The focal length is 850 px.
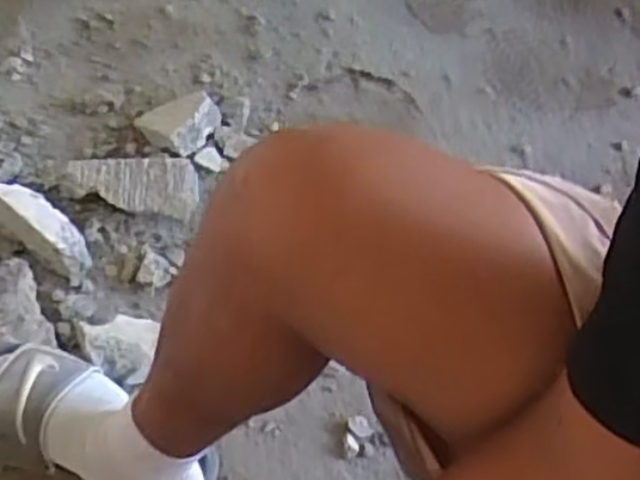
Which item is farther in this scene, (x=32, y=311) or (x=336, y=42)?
(x=336, y=42)

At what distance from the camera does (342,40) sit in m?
1.047

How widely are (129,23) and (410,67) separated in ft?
1.146

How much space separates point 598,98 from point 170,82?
1.662 feet

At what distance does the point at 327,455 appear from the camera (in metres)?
0.801

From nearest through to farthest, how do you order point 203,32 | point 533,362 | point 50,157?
point 533,362 → point 50,157 → point 203,32

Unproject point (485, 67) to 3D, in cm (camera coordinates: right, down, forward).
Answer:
(20.1, -21.0, 103.4)

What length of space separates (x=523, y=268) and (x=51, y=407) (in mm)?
476

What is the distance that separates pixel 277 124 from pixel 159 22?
20.8cm

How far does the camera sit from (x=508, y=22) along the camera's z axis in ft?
3.525

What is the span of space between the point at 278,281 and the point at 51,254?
51.3cm

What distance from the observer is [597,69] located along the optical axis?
3.355ft

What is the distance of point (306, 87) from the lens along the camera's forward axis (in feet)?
3.334

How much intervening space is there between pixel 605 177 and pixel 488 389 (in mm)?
574

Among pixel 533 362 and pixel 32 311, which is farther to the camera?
pixel 32 311

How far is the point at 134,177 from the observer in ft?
2.970

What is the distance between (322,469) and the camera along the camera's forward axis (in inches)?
31.25

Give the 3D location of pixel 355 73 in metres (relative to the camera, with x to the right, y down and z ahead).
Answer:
(0.043, -0.201, 1.027)

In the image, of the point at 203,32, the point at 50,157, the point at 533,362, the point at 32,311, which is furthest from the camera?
the point at 203,32

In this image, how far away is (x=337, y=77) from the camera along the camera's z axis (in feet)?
3.367

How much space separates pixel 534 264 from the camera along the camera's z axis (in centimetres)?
41.5

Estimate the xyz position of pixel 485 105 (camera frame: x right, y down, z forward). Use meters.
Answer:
(0.198, -0.161, 1.016)
